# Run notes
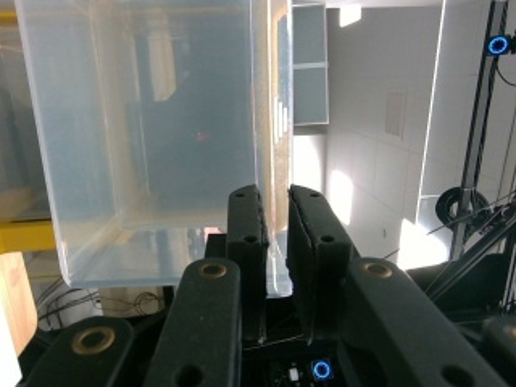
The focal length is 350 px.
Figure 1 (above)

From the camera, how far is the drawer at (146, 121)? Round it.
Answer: approximately 0.19 m
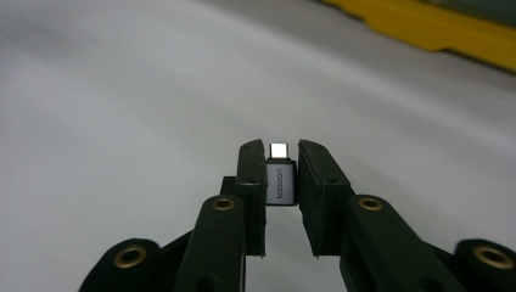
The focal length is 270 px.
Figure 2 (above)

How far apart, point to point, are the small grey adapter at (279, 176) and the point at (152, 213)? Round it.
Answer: approximately 0.09 m
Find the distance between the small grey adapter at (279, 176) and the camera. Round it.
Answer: approximately 0.09 m
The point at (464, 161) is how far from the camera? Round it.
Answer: approximately 0.15 m
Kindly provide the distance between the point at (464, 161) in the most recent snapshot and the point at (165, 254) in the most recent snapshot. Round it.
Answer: approximately 0.16 m
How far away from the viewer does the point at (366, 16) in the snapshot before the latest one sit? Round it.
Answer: approximately 2.48 m
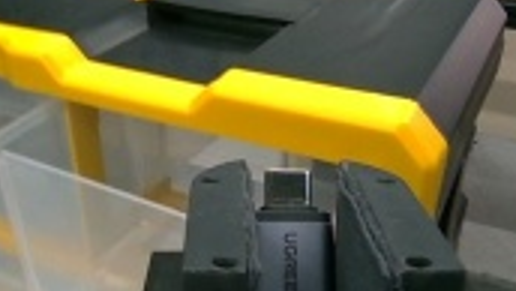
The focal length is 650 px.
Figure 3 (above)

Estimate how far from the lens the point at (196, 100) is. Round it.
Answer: approximately 0.21 m
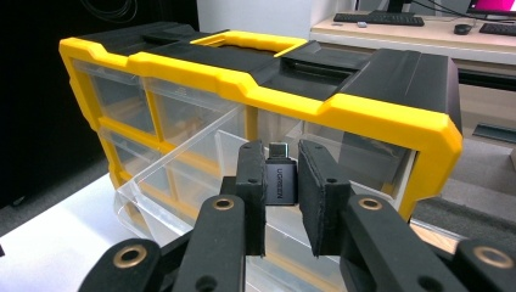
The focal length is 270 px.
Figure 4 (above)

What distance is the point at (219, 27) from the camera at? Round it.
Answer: approximately 1.51 m
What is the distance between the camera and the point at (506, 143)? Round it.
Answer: approximately 1.15 m
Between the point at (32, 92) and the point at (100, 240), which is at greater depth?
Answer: the point at (32, 92)
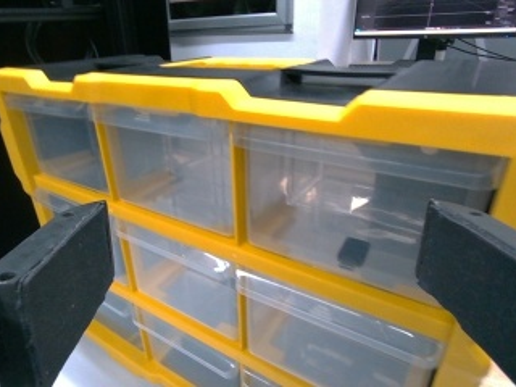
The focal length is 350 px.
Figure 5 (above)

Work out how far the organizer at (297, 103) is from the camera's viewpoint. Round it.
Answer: approximately 0.16 m
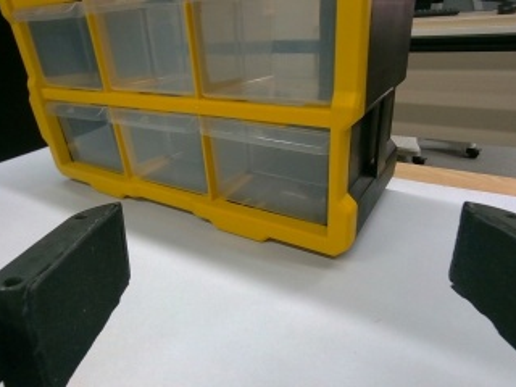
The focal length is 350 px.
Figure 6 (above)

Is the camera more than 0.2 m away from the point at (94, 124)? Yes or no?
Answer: yes
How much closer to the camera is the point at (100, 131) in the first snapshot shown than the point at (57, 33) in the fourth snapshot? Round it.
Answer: 0.94 m
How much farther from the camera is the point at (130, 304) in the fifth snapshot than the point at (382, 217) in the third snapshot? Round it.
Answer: 0.23 m
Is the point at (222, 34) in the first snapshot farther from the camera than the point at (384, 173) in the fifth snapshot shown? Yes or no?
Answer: yes
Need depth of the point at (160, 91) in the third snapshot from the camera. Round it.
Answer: approximately 0.22 m
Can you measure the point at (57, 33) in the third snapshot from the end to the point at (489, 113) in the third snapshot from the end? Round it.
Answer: approximately 1.88 m
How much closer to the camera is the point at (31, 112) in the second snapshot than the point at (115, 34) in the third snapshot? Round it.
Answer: 0.06 m
